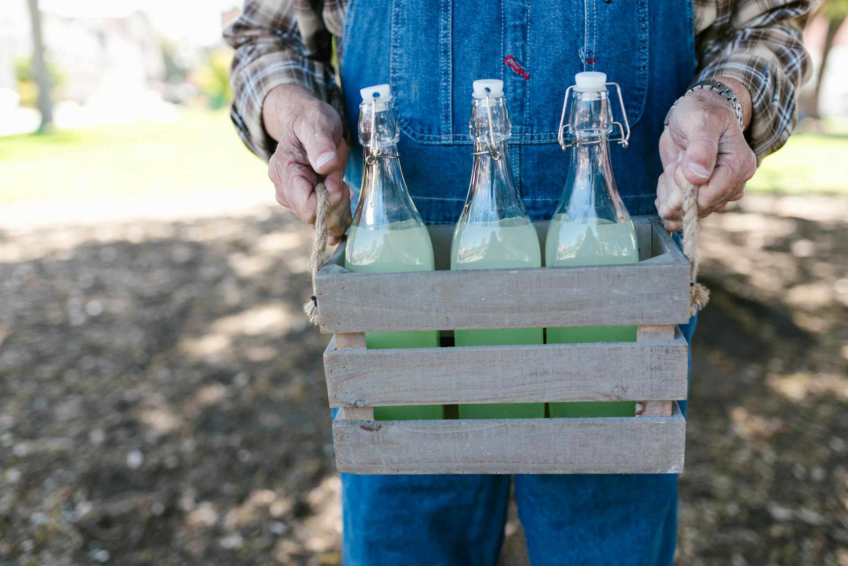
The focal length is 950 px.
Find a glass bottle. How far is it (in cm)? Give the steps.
Location: (590, 222)
Opposite edges: (590, 72), (590, 416)
Size in the image = 416 - 72 = 344 px
True size ~ 33.2 cm
Depth = focal length * true size / size in the image = 950 * 33.2 / 344 = 91.7 cm
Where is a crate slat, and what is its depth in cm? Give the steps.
Location: (509, 294)
Opposite edges: (318, 302), (687, 284)
Size in the image = sqrt((687 - 318)**2 + (302 - 284)**2) = 369 px
True size ~ 31.6 cm
Depth = focal length * true size / size in the image = 950 * 31.6 / 369 = 81.4 cm
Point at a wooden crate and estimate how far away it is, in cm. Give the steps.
Location: (510, 365)
Opposite edges: (325, 370), (686, 357)
Size in the image = sqrt((686 - 325)**2 + (370 - 357)**2) = 361 px
True size ~ 31.9 cm
Depth = focal length * true size / size in the image = 950 * 31.9 / 361 = 83.9 cm
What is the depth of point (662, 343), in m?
0.820
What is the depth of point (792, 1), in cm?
102.8
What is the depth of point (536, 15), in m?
0.994
